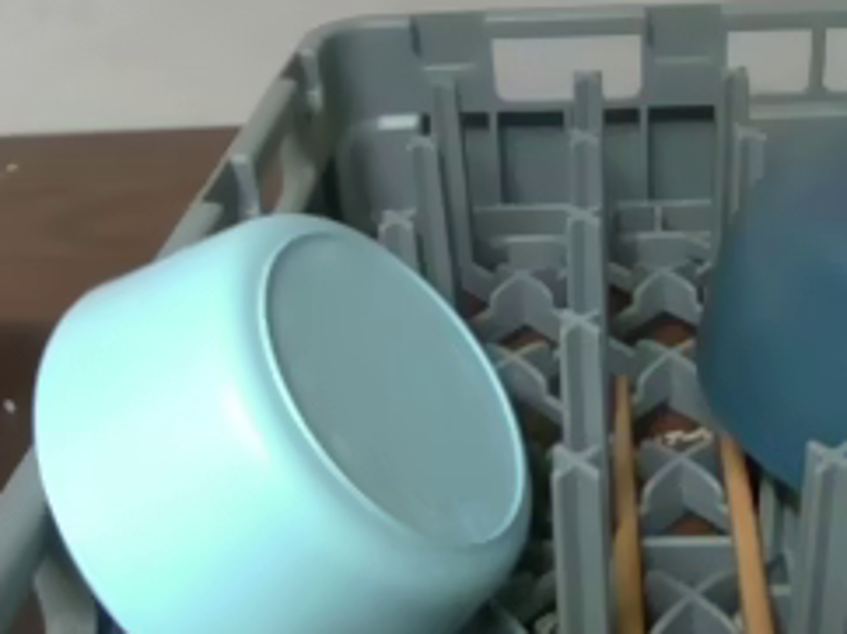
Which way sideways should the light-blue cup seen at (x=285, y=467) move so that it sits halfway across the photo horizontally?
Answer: right
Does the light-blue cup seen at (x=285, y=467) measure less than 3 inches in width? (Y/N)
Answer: N
